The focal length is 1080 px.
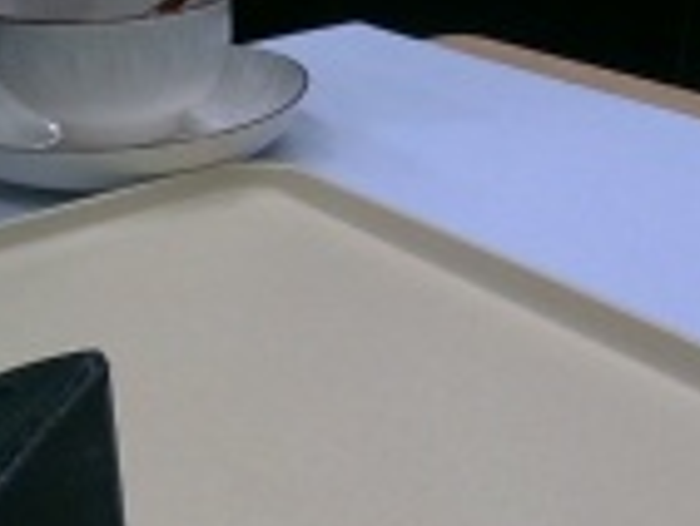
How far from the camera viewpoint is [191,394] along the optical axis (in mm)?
345

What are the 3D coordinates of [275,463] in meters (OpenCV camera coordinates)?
(-0.021, 0.058, 0.310)

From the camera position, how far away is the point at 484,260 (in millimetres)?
403

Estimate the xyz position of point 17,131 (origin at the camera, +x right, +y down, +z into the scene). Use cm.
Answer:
(-15.7, -6.1, 53.9)

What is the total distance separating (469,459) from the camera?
308mm

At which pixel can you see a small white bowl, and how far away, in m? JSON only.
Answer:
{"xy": [96, 52], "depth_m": 0.519}

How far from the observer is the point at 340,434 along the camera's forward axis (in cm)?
32.3

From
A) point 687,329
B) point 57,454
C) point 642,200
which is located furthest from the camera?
point 642,200

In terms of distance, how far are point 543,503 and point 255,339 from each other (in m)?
0.13

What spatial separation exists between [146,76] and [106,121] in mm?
29

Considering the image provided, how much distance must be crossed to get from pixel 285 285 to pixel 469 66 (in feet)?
1.03

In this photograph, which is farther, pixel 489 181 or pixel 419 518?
pixel 489 181

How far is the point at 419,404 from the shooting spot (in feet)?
1.10

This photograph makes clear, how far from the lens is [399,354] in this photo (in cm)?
36.3

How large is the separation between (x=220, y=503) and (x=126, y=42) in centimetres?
28.7

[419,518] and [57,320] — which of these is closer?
[419,518]

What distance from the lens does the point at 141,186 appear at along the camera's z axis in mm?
502

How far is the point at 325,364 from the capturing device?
14.11 inches
